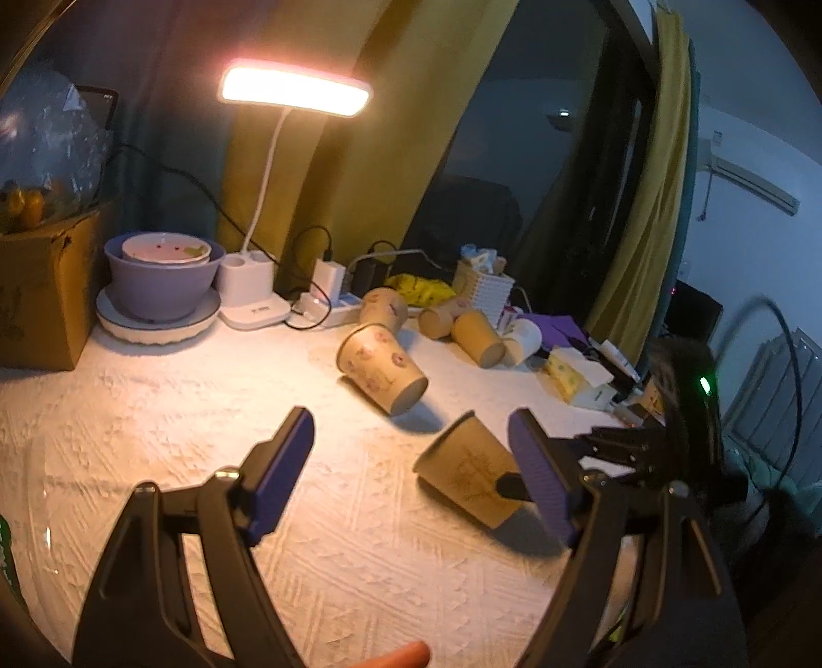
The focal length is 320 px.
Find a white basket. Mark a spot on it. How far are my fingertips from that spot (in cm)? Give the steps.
Where the fingertips would meet: at (408, 415), depth ≈ 13.1 cm
White basket: at (489, 293), depth ≈ 62.0 cm
Ahead = object depth - fingertip depth = 62.0 - 13.1 = 48.9 cm
Right of the fingertips ≈ 16.3 cm
Down from the fingertips ≈ -11.5 cm
Total distance = √(ahead² + right² + down²) = √(48.9² + 16.3² + (-11.5)²) = 52.8 cm
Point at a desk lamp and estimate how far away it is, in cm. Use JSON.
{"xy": [252, 304], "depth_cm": 40.7}
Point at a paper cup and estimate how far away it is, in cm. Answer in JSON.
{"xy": [466, 460], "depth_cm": 21.2}
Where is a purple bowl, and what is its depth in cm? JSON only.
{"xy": [158, 293], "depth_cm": 25.7}
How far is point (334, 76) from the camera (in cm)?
21.9
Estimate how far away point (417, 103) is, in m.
0.406
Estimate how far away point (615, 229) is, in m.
0.991
